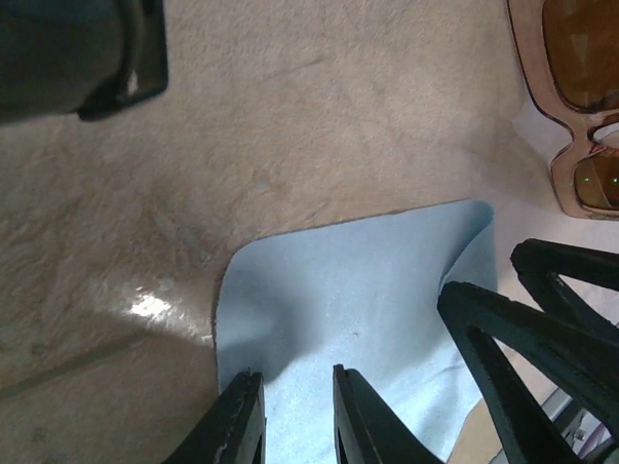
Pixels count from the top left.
I need to know whether the light blue cloth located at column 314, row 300 is less than 1.2 cm from the hand's fingertips. Reply YES or NO.
NO
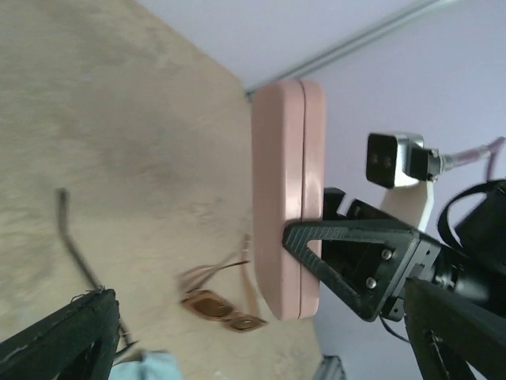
I need to know whether the light blue cloth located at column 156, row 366 is less than 40 cm from the hand's fingertips. Reply YES or NO.
YES
